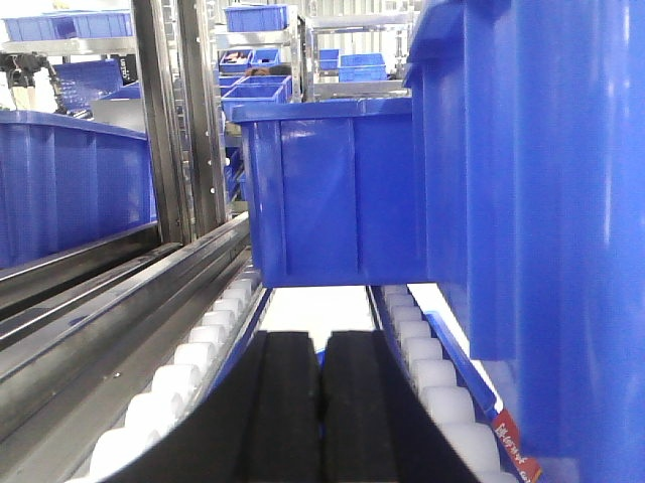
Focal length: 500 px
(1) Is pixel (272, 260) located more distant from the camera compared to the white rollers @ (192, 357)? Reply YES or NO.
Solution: YES
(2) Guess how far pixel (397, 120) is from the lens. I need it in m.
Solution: about 0.444 m
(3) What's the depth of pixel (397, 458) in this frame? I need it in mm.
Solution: about 68 mm
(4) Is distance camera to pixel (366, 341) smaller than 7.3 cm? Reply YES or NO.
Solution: NO
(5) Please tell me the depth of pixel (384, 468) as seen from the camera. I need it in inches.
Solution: about 2.6 in
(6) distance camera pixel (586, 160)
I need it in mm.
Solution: about 138 mm
